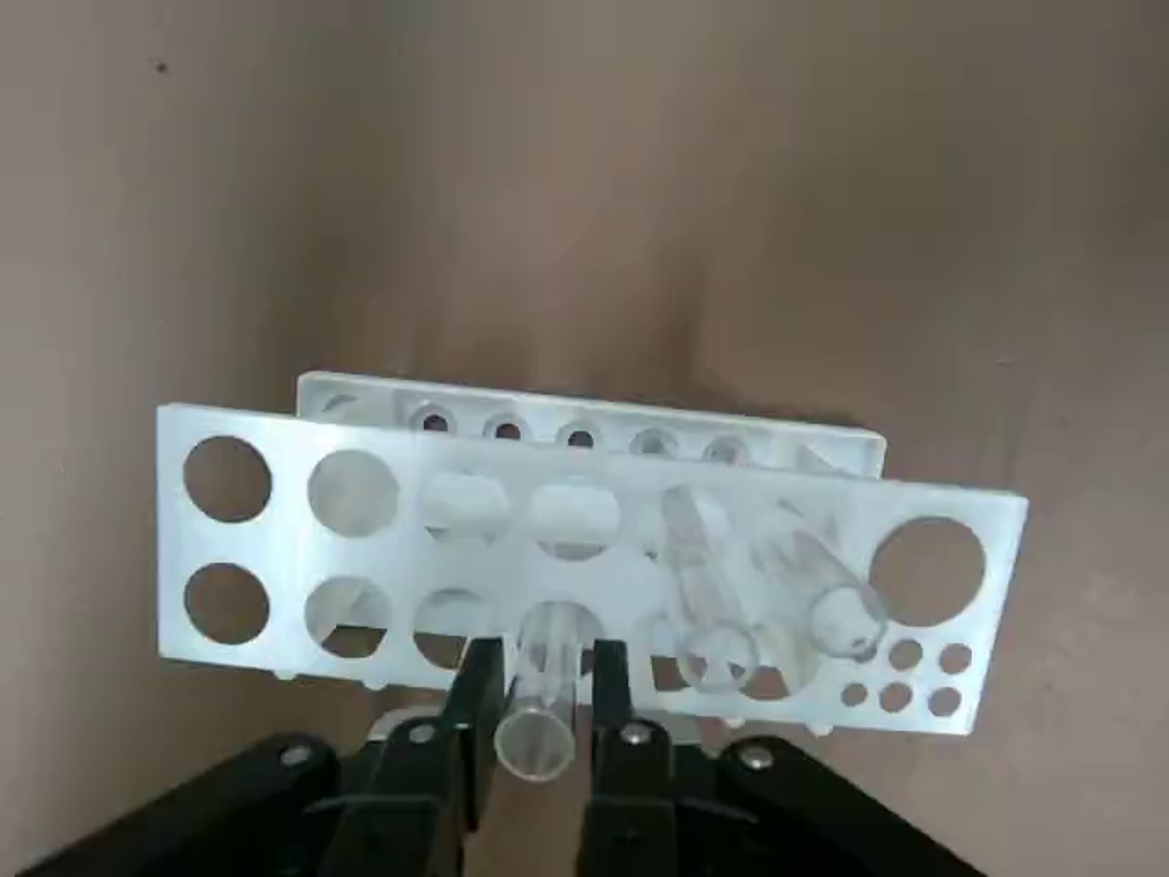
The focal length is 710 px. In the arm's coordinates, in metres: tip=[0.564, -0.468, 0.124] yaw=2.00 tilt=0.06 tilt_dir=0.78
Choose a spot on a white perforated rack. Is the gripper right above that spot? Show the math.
White perforated rack: pixel (587, 550)
Going straight down, the gripper lands at: (550, 678)
Gap right in the image ~ 0.008 m
Gap up in the image ~ 0.020 m
Image right, in the arm's axes = (cos(yaw), sin(yaw)) = (cos(2.00), sin(2.00)) = (-0.416, 0.909)
Image up, in the arm's axes = (-sin(yaw), cos(yaw)) = (-0.909, -0.416)
Move = gap right * image right + gap up * image up = 0.008 * (-0.416, 0.909) + 0.020 * (-0.909, -0.416) = (-0.022, -0.001) m
Target = tip + move = (0.564, -0.468) + (-0.022, -0.001) = (0.542, -0.469) m
Length of the move = sqrt((-0.022)**2 + (-0.001)**2) = 0.022 m
Lined up (within 0.02 m)? 0.022 >= 0.02, so no
